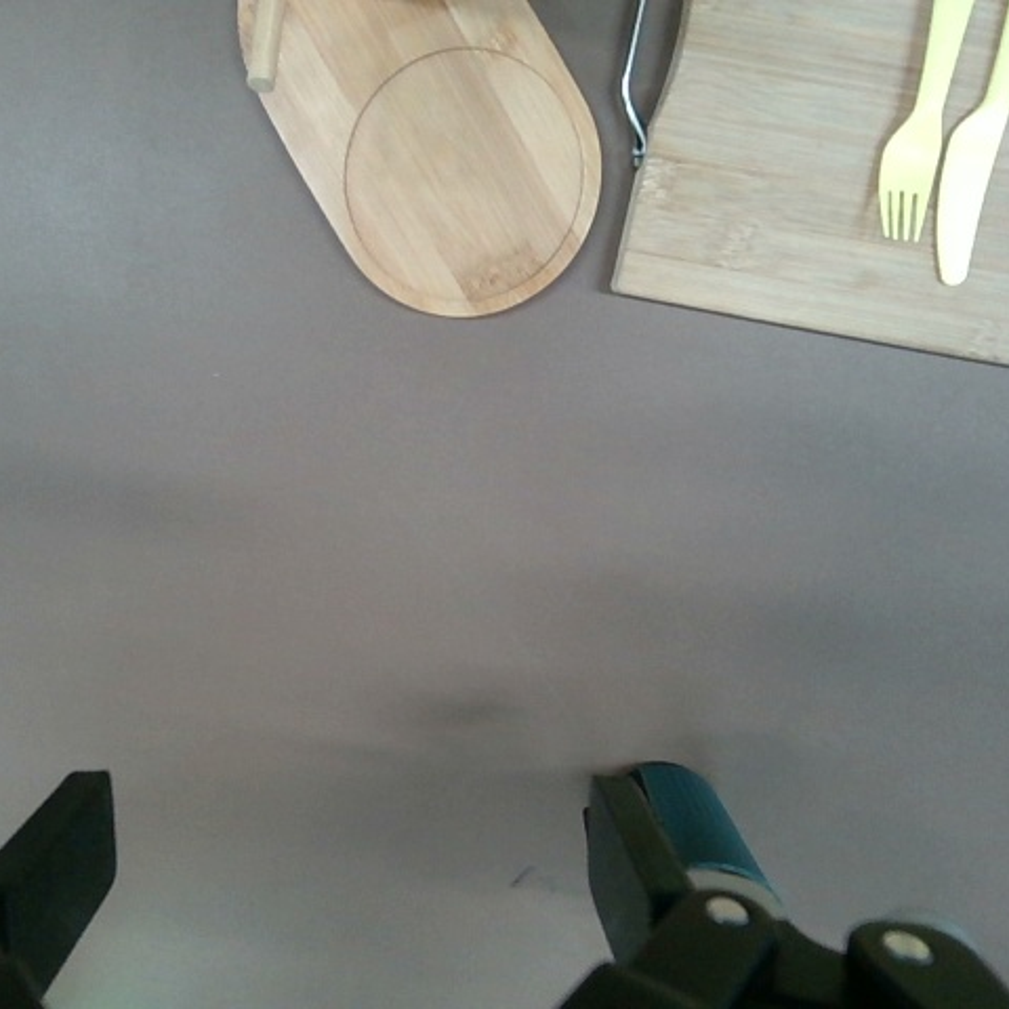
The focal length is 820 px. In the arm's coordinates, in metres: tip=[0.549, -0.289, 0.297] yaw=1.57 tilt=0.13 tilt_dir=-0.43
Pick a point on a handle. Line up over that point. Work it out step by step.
Handle: pixel (930, 83)
Going straight down, the gripper lands at: (413, 511)
Gap right in the image ≈ 0.244 m
Gap up in the image ≈ 0.206 m
Image right, in the arm's axes = (cos(yaw), sin(yaw)) = (cos(1.57), sin(1.57)) = (0.001, 1.000)
Image up, in the arm's axes = (-sin(yaw), cos(yaw)) = (-1.000, 0.001)
Move = gap right * image right + gap up * image up = 0.244 * (0.001, 1.000) + 0.206 * (-1.000, 0.001) = (-0.206, 0.244) m
New position = tip + move = (0.549, -0.289) + (-0.206, 0.244) = (0.343, -0.045) m
Length of the move = sqrt((-0.206)^2 + 0.244^2) = 0.319 m
Already lined up (within 0.02 m)? 0.319 >= 0.02, so no
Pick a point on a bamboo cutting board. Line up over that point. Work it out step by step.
Bamboo cutting board: pixel (434, 125)
Going straight down, the gripper lands at: (413, 511)
Gap right in the image ≈ 0.015 m
Gap up in the image ≈ 0.199 m
Image right, in the arm's axes = (cos(yaw), sin(yaw)) = (cos(1.57), sin(1.57)) = (0.001, 1.000)
Image up, in the arm's axes = (-sin(yaw), cos(yaw)) = (-1.000, 0.001)
Move = gap right * image right + gap up * image up = 0.015 * (0.001, 1.000) + 0.199 * (-1.000, 0.001) = (-0.199, 0.015) m
New position = tip + move = (0.549, -0.289) + (-0.199, 0.015) = (0.350, -0.274) m
Length of the move = sqrt((-0.199)^2 + 0.015^2) = 0.200 m
Already lined up (within 0.02 m)? 0.200 >= 0.02, so no
